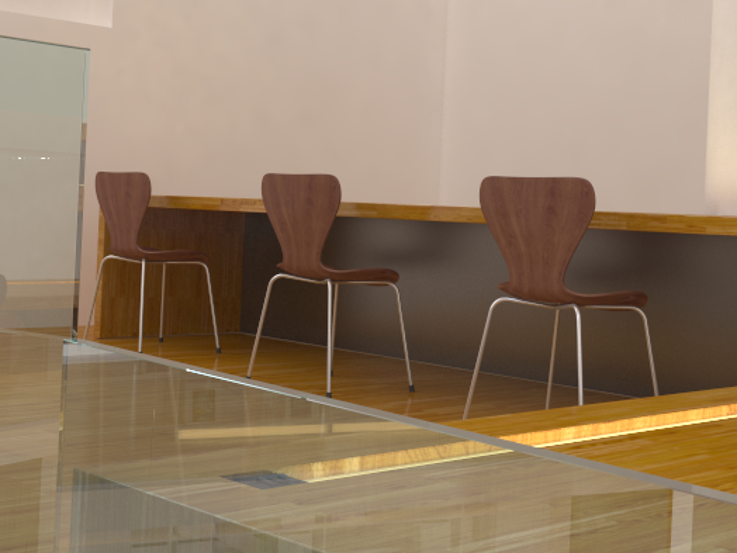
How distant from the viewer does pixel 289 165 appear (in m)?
6.55

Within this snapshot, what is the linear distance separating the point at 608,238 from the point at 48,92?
2.93 m

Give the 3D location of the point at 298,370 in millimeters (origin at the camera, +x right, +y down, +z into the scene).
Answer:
(-249, 336, 4508)

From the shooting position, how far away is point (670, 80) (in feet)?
20.2

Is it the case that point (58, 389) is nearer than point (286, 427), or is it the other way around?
point (286, 427)

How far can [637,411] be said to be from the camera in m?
2.32

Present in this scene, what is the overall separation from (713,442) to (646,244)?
7.12 ft

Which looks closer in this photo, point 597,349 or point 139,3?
point 597,349

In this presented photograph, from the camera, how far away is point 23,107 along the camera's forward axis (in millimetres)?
1554

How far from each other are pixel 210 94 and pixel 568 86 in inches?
75.4

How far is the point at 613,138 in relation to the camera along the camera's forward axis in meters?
6.40

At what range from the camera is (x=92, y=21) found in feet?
19.4

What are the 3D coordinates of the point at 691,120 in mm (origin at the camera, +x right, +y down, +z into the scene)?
(1589, -768, 6060)

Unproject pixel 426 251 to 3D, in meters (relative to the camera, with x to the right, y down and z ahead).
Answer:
(0.23, -0.10, 4.87)

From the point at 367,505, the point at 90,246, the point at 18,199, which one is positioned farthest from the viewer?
the point at 90,246

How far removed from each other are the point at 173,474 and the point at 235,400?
15 centimetres

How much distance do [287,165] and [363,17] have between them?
0.98 m

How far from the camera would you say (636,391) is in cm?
416

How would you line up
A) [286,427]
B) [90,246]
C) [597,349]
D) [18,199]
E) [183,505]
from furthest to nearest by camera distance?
[90,246] → [597,349] → [18,199] → [183,505] → [286,427]

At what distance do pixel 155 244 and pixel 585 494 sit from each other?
4635mm

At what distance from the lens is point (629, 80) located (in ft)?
20.8

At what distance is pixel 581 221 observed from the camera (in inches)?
124

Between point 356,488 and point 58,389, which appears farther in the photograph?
point 58,389
